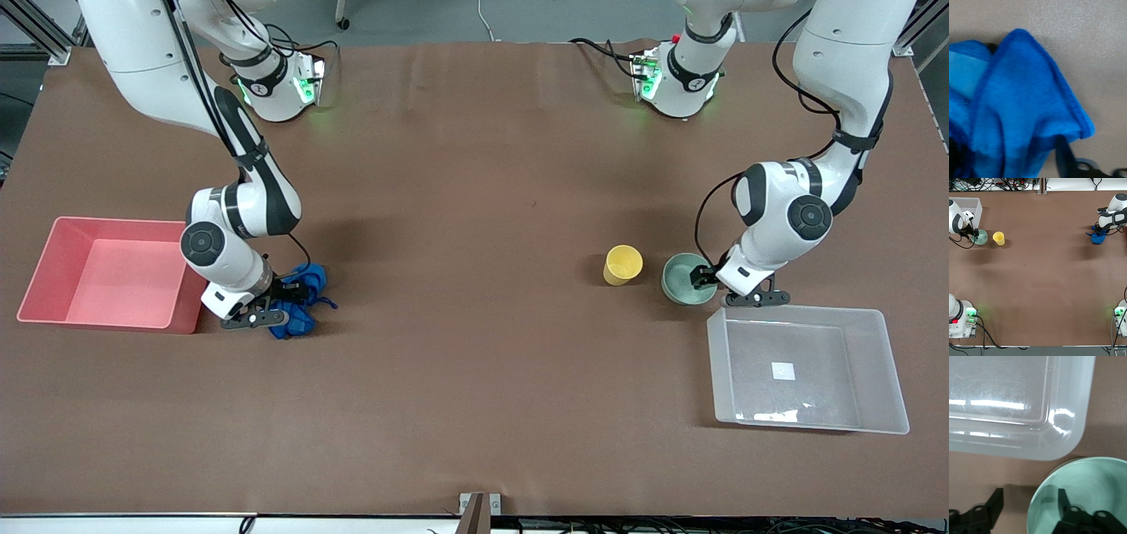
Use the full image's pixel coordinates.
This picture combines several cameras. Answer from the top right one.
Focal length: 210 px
To face the cloth seen at x=1013, y=99 head-on, the hand should translate 0.7cm right and 4.5cm up.
The camera depth at the cloth seen at x=1013, y=99 is 12.5cm.
